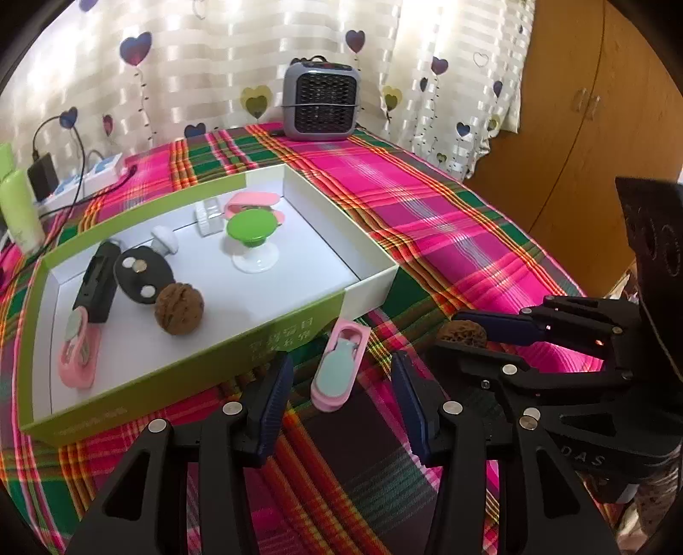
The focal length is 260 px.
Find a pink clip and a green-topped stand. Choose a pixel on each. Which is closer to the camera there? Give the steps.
Pink clip: pixel (337, 372), depth ≈ 11.3 cm
Green-topped stand: pixel (250, 239), depth ≈ 14.9 cm
Comparison: 11.3 < 14.9
Closer to the camera: pink clip
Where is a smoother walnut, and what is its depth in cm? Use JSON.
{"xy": [179, 310], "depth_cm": 12.0}
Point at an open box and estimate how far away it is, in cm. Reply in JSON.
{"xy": [299, 318], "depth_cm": 11.8}
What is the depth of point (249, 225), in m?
0.15
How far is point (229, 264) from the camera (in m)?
0.17
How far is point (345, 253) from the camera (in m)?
0.18
